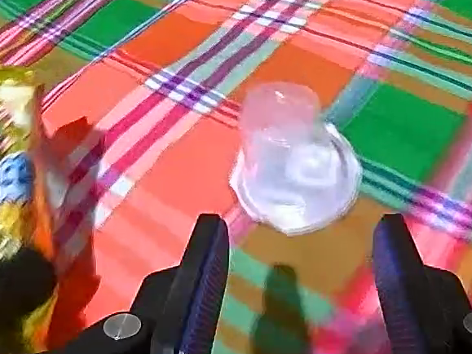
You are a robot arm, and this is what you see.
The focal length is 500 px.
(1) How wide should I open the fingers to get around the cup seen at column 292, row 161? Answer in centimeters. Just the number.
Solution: 4.7
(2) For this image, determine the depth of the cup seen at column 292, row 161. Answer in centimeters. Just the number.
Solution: 19.3
